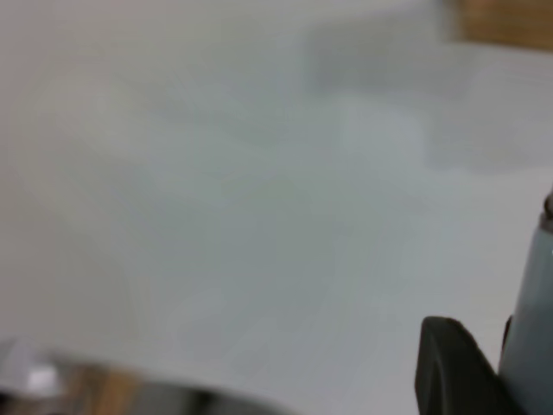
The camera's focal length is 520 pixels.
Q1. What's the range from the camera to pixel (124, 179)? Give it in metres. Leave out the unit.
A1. 0.253

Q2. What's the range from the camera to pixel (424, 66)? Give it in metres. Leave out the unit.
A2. 0.186

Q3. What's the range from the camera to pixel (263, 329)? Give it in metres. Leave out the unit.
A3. 0.300

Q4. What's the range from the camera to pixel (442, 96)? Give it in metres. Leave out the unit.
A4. 0.192

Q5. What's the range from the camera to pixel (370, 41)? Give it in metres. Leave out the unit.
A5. 0.184

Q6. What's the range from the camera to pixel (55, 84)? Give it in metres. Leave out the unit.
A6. 0.226

